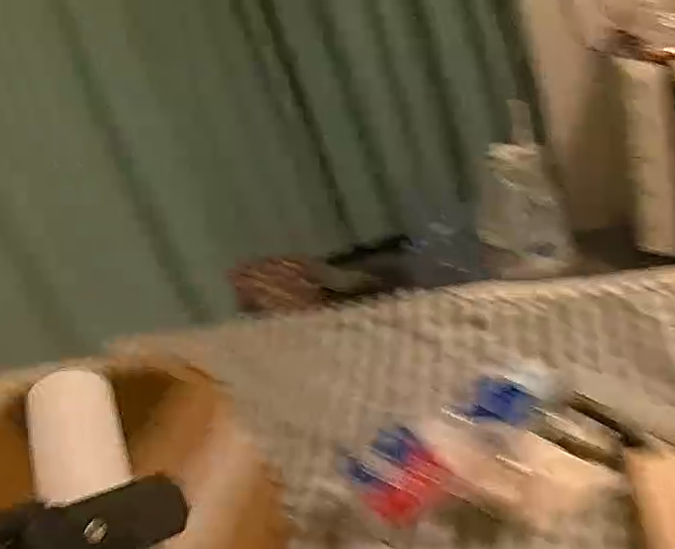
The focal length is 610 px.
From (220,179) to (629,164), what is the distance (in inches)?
46.95

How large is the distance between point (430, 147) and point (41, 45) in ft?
4.459

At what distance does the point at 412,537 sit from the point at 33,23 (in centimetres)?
133.2

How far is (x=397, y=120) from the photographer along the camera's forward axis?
2.129 metres

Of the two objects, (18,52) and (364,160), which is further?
(364,160)

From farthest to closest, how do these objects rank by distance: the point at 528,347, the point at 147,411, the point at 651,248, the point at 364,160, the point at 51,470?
the point at 364,160, the point at 651,248, the point at 528,347, the point at 147,411, the point at 51,470

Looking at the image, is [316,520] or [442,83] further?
[442,83]

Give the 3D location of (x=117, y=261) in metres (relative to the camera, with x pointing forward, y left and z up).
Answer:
(1.358, 0.503, 0.051)

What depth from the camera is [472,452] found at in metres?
0.355

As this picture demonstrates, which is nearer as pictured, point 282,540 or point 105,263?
point 282,540

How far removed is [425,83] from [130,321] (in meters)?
1.281

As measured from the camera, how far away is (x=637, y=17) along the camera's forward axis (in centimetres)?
148.9

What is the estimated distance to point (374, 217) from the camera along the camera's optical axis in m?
2.327

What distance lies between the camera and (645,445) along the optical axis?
0.352 m

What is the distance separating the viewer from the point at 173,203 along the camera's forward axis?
5.005 ft

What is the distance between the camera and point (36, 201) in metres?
1.161

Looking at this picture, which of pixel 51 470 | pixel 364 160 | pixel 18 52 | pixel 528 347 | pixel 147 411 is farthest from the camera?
pixel 364 160

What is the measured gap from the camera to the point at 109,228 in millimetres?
1347

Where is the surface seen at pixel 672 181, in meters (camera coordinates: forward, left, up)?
(1.492, -0.889, 0.303)

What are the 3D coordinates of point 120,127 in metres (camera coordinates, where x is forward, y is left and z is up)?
(1.388, 0.513, 0.374)

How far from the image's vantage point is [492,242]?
5.306 ft

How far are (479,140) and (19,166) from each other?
58.14 inches

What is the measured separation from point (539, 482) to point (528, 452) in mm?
23
